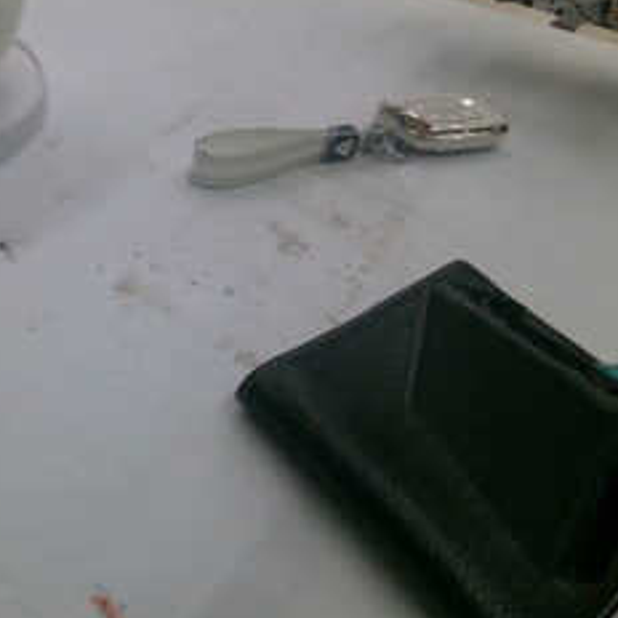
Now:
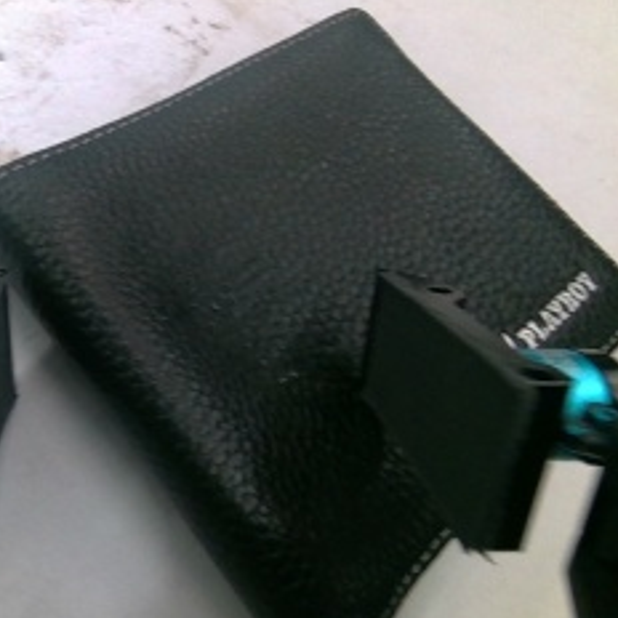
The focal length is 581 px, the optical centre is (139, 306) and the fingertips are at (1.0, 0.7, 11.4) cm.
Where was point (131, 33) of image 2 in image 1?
[309, 275]
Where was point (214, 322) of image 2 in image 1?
[411, 457]
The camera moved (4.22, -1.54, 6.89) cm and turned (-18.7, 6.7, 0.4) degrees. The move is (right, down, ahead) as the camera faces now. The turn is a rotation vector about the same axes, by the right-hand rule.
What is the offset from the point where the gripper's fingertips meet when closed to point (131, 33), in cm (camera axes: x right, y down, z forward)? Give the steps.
In image 1: (309, 275)
Lens distortion: small
With the camera's turn undone = (309, 275) rotated by (18.7, -6.7, -0.4) degrees = (246, 77)
Parallax in x = 246 − 131 = 115 px
Pixels from centre = 246 − 139 = 107 px
Depth = (focal length × move right − pixels from centre × move ahead) / parallax = (581 × 4.22 − 107 × 6.89) / 115 = (2451.82 − 737.23) / 115 = 1714.59 / 115 = 14.9 cm
Right of the camera = (x − centre x) × depth / focal length = (131 − 139) × 14.9 / 581 = -0.2 cm
Down from the camera = (y − centre y) × depth / focal length = (33 − 306) × 14.9 / 581 = -7.0 cm
From the fingertips = (right, down, depth) − fingertips = (-0.2, -7.0, 14.9) − (1.0, 0.7, 11.4) = (-1.2, -7.7, 3.5) cm
Would the fingertips close on that exact spot? no
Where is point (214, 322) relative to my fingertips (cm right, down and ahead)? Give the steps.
In image 1: (411, 457)
Lens distortion: small
With the camera's turn undone = (411, 457) rotated by (18.7, -6.7, -0.4) degrees = (326, 260)
Parallax in x = 326 − 214 = 112 px
Pixels from centre = 326 − 139 = 187 px
Depth = (focal length × move right − pixels from centre × move ahead) / parallax = (581 × 4.22 − 187 × 6.89) / 112 = (2451.82 − 1288.43) / 112 = 1163.39 / 112 = 10.4 cm
Right of the camera = (x − centre x) × depth / focal length = (214 − 139) × 10.4 / 581 = 1.3 cm
Down from the camera = (y − centre y) × depth / focal length = (322 − 306) × 10.4 / 581 = 0.3 cm
From the fingertips = (right, down, depth) − fingertips = (1.3, 0.3, 10.4) − (1.0, 0.7, 11.4) = (0.3, -0.4, -1.0) cm
Would the fingertips close on that exact spot? yes
